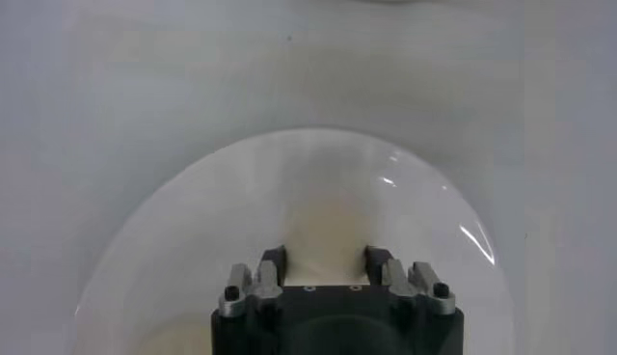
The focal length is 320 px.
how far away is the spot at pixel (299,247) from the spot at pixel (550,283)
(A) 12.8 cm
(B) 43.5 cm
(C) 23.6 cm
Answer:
C
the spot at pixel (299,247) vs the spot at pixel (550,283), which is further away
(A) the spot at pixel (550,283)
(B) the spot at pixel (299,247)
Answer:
A
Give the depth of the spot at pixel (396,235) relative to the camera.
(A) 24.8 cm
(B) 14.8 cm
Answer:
A
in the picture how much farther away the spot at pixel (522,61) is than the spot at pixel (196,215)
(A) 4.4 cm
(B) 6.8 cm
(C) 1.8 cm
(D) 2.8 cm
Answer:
B
